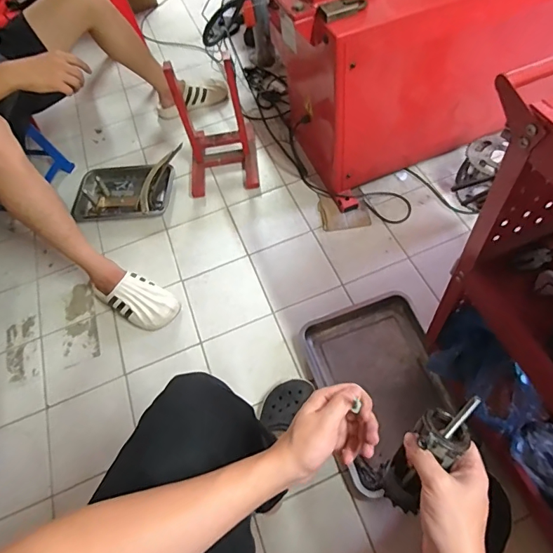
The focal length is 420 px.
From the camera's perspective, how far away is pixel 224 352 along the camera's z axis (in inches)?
41.20

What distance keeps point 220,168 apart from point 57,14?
1.919ft

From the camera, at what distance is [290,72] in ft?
3.969

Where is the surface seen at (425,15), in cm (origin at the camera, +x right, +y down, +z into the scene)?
(38.5, -67.3, 101.8)

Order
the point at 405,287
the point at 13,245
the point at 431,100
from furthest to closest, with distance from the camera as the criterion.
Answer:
the point at 13,245, the point at 431,100, the point at 405,287

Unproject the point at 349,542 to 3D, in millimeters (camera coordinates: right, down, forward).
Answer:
(139, 499, 833)

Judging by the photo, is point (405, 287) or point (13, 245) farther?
point (13, 245)

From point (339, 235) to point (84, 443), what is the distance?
2.641 ft

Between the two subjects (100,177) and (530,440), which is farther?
(100,177)

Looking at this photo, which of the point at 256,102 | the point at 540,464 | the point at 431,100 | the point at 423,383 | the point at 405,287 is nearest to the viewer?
the point at 540,464

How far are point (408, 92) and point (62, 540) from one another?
123.0 centimetres

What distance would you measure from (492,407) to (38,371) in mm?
1030

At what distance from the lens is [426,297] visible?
1.015 m

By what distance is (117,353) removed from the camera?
3.496 feet

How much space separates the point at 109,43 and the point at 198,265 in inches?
28.06

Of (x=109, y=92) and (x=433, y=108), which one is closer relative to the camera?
(x=433, y=108)

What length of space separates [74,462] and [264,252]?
0.660 meters

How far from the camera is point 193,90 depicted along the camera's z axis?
1.449m

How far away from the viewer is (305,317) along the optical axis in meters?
1.067

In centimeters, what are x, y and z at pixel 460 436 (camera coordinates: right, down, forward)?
(18.4, 15.7, 42.8)

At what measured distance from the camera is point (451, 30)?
1030mm

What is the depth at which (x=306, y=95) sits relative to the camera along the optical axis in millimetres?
1259

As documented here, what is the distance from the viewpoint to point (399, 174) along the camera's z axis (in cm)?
125.2
